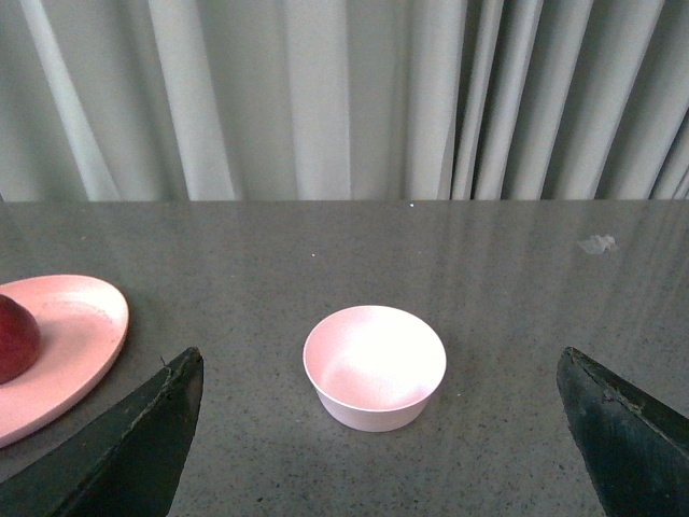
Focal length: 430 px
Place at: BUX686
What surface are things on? They are on a dark grey tabletop with a pale curtain behind it.
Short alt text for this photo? Pink bowl between dark gripper fingers
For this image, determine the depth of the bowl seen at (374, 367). 41.2 centimeters
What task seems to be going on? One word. Grasping
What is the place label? BUX686
